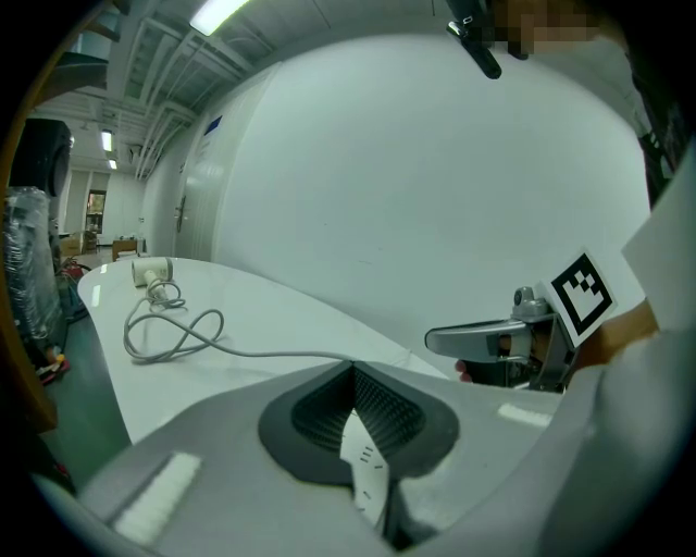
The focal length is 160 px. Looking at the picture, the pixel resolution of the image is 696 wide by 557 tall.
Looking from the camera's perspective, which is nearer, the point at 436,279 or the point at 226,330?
the point at 226,330

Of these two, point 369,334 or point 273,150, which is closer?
point 369,334

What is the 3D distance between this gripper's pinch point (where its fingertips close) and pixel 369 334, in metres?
0.301

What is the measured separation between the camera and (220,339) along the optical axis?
23.0cm

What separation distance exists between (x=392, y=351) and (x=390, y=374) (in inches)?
11.19

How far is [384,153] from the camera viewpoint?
1.379 feet

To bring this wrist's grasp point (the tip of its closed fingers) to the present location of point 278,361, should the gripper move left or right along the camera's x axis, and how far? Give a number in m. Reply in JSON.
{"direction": "left", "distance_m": 0.120}

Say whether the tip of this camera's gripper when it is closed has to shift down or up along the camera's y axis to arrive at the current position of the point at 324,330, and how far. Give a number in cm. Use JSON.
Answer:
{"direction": "down", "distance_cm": 6.2}

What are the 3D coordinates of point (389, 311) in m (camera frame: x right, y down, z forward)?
(0.115, 0.091, 0.463)

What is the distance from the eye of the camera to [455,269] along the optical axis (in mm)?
392

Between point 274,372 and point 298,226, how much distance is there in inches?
18.50

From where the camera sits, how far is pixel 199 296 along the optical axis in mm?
328

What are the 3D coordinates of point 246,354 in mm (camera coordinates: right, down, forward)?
(-159, 114, 216)

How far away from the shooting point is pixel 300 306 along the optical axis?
1.497 ft

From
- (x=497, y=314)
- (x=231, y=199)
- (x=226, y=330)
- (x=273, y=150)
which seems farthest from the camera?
(x=231, y=199)

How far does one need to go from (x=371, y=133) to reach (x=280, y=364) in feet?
2.162

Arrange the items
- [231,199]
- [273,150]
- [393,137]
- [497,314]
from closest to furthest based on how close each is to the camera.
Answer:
[497,314], [393,137], [273,150], [231,199]

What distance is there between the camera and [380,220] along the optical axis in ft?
1.473

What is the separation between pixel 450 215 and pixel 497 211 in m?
0.136

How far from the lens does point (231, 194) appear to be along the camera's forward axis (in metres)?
0.674

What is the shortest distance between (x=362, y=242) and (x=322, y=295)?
0.705ft

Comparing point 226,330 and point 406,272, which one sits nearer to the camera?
point 226,330

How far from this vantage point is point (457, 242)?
38.4cm

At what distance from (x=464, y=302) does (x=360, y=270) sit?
1.006ft

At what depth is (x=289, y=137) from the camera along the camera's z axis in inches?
20.79

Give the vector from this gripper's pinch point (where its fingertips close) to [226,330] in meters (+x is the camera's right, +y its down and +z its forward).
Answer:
(-0.238, 0.040, 0.148)

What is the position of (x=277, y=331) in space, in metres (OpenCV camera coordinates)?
(-0.147, 0.104, 0.312)
